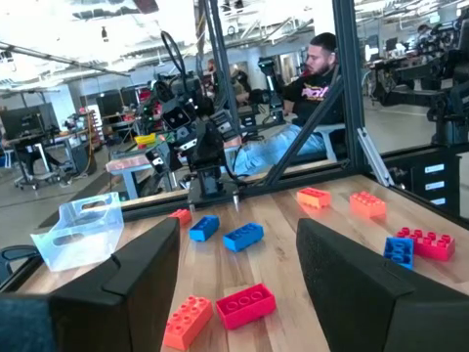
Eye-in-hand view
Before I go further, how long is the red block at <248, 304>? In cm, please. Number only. 6.5
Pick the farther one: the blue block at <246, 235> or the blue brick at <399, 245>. blue block
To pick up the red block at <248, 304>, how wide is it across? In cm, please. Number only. 3.3
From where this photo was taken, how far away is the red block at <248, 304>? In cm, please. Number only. 36.2
